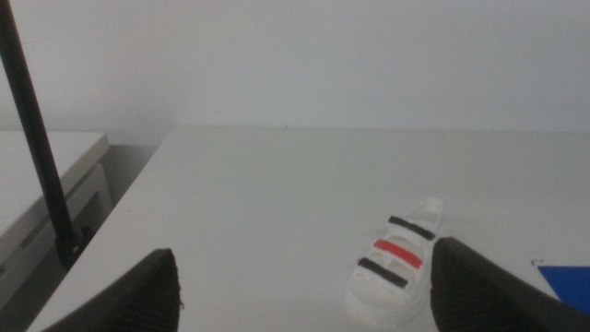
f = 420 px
point (148, 34) ↔ the thin black pole @ (37, 138) distance (m) = 0.231
point (335, 240) ↔ the mat @ (567, 282) distance (m) = 0.194
point (551, 306) ↔ point (407, 172) distance (m) = 0.443
point (10, 62) ↔ point (331, 310) distance (m) = 0.367
the mat @ (567, 282) depth from viewpoint (m) = 0.342
